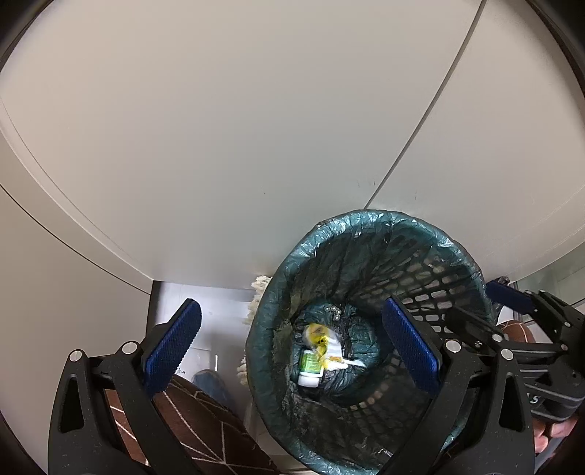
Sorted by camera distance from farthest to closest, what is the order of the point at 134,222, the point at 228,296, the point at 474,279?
the point at 228,296 → the point at 134,222 → the point at 474,279

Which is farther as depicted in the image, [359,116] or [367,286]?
[367,286]

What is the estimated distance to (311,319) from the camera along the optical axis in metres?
0.396

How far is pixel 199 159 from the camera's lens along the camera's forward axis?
0.163 m

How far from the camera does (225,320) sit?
0.577 m

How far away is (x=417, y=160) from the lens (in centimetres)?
15.5

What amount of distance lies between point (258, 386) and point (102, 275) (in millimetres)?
406

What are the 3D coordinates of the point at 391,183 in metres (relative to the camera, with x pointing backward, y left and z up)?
(-0.186, -0.092, 0.051)

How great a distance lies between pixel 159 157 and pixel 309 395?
15.90 inches

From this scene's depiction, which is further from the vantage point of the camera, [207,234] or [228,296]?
[228,296]

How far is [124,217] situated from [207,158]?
17.8 centimetres

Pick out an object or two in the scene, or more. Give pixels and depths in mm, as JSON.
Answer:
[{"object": "green label", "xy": [310, 367], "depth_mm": 335}, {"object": "green bag", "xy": [350, 227], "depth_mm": 211}]

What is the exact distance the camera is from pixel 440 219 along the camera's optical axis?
0.746 ft

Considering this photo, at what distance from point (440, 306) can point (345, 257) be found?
163mm

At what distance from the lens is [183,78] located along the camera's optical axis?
0.096 meters

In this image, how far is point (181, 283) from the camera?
0.578 m

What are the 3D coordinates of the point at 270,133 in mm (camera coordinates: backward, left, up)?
(-143, 14, 74)

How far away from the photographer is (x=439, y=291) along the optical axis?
254 mm
